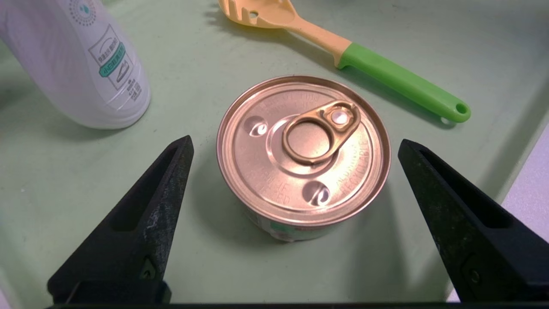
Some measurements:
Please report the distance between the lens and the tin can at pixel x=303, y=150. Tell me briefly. 10.7 cm, roughly.
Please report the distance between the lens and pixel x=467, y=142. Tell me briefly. 14.8 cm, roughly.
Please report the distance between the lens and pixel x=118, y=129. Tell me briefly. 15.2 cm, roughly.
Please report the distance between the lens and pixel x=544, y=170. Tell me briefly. 14.3 cm, roughly.
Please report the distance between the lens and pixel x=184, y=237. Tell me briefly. 12.4 cm, roughly.
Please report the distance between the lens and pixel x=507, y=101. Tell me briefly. 16.2 cm, roughly.
